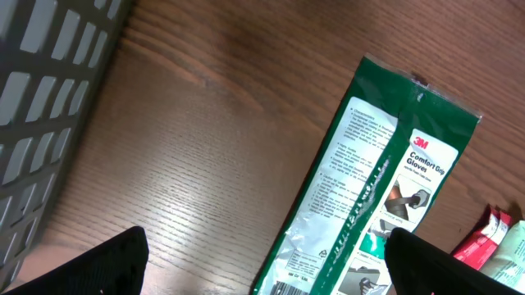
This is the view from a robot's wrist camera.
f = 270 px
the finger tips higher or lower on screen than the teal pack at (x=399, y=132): Lower.
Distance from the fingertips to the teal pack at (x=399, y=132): 21.3 centimeters.
